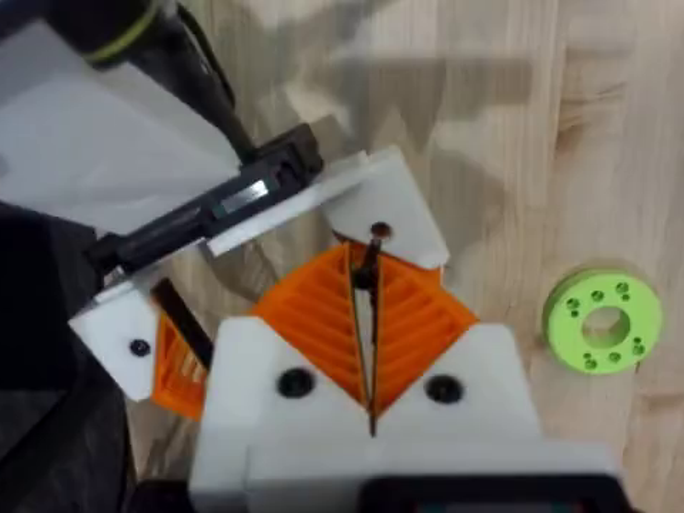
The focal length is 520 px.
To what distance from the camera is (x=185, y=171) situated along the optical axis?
185 mm

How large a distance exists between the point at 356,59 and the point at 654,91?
0.215 meters

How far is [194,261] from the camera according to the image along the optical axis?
0.431 m

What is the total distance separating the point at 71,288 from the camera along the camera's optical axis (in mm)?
1403

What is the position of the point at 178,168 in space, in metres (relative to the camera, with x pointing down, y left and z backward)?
(-0.030, 0.056, -0.182)

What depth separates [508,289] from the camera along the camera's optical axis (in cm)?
42.0

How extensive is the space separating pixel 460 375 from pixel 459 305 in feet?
0.102

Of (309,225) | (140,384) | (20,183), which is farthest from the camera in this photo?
(309,225)

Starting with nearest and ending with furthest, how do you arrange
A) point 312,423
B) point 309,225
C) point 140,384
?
point 312,423 → point 140,384 → point 309,225

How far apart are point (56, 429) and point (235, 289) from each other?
0.157m

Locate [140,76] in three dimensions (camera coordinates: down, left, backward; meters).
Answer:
(-0.054, 0.060, -0.157)

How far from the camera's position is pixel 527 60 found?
0.363 meters

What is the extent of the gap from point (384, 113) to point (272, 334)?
0.265m

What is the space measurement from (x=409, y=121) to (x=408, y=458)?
1.026ft

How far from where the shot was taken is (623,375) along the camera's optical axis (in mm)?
438

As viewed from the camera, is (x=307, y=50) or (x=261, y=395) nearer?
(x=261, y=395)

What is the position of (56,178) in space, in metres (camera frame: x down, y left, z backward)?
(-0.023, 0.085, -0.158)

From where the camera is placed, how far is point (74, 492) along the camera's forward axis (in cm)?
158.9

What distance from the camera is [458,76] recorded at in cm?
36.9

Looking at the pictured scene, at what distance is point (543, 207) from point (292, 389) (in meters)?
0.314

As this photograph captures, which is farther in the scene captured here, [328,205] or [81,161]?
[328,205]

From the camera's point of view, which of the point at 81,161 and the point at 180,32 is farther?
the point at 180,32

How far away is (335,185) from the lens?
0.672ft
